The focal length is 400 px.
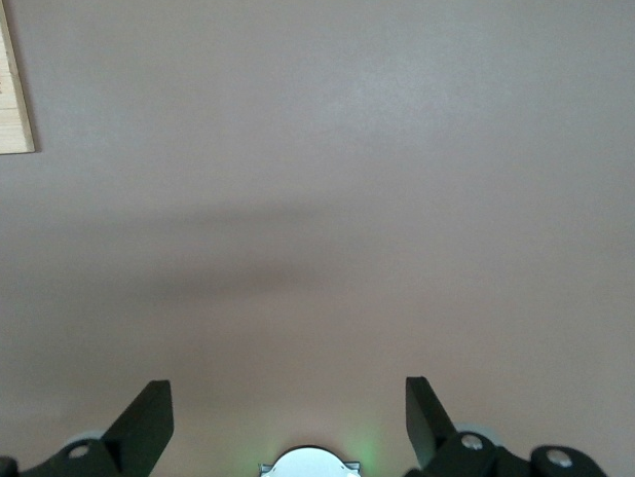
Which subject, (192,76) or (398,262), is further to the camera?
(398,262)

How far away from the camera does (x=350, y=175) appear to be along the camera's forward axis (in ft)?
2.001

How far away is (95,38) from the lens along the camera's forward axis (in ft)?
1.875

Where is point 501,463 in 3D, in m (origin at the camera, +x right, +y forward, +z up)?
(0.047, 0.099, -0.057)

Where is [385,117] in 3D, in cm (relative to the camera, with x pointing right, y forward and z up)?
(10.1, 58.8, 17.9)

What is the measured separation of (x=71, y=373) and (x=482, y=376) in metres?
0.728

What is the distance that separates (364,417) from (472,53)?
62.0cm

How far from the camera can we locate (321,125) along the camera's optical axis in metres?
0.594

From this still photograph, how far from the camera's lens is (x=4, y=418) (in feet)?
2.400

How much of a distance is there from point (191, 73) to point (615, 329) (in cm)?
79.3

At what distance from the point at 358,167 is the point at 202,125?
24.2 cm

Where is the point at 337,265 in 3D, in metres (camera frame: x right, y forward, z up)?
(0.032, 0.645, -0.044)

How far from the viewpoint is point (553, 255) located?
63.1cm

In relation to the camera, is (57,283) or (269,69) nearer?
(269,69)

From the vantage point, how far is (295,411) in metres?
0.713

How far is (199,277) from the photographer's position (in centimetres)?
65.5

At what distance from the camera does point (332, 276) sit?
0.649m

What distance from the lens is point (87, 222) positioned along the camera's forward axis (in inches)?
25.13

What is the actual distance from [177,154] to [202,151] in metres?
0.041

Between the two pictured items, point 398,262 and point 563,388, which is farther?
point 563,388

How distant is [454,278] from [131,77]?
58.6 centimetres
